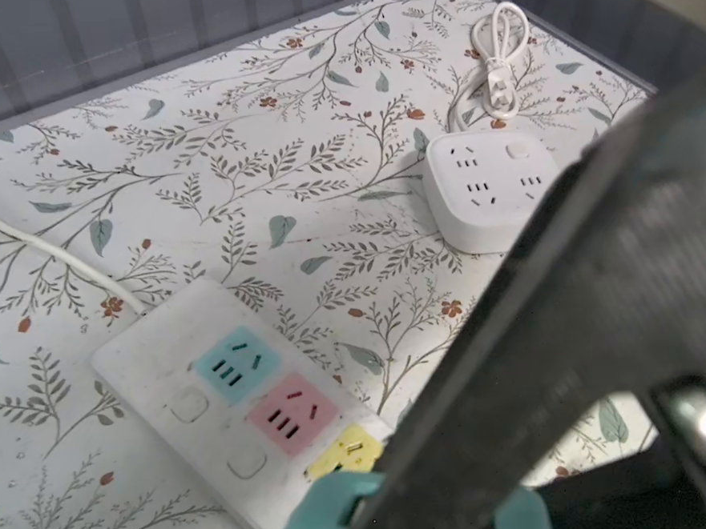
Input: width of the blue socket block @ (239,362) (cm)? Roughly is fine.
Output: 3 cm
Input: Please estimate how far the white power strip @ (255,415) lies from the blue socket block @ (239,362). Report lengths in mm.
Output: 32 mm
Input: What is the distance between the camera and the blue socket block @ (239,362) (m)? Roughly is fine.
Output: 0.29 m
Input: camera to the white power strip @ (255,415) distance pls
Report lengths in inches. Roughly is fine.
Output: 11 in
